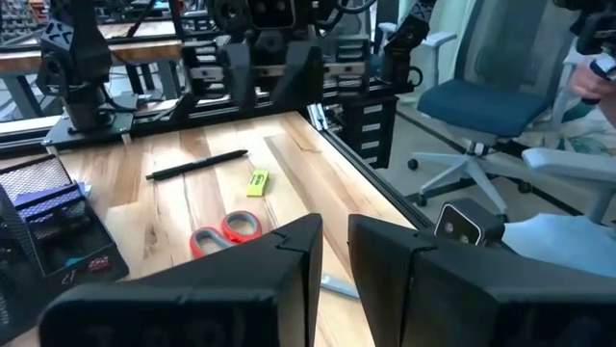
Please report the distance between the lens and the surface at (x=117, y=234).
33.8 centimetres
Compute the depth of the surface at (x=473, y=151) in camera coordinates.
196.6 centimetres
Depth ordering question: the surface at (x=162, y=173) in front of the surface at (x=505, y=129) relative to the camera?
yep
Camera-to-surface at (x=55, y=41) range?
44.2 centimetres
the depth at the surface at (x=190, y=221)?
35.4 centimetres
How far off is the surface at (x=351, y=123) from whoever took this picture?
68.5 centimetres
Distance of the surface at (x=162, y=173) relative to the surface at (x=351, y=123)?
40.6 centimetres
